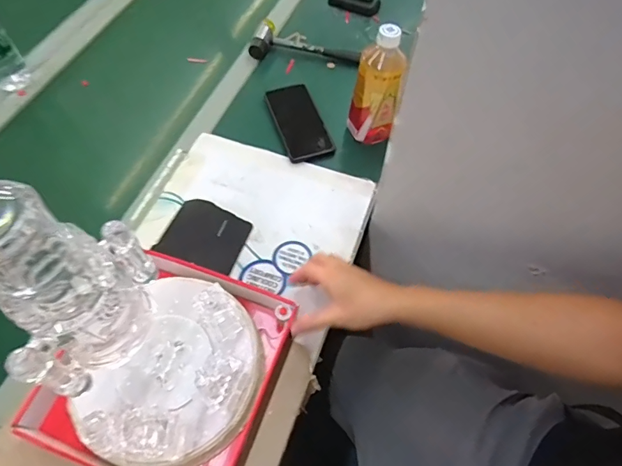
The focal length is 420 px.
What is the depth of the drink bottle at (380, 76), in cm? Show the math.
Edge pixels: (392, 23), (364, 143)
Physical span across the line of sight ≈ 18.7 cm
Span in pixels = √((392 − 364)² + (143 − 23)²) = 123 px
Depth = focal length × physical span ÷ span in pixels = 420 × 18.7 ÷ 123 = 63.9 cm
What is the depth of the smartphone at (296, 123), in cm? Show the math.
Edge pixels: (283, 87), (313, 159)
Physical span across the line of sight ≈ 13.3 cm
Span in pixels = √((313 − 283)² + (159 − 87)²) = 78 px
Depth = focal length × physical span ÷ span in pixels = 420 × 13.3 ÷ 78 = 71.6 cm
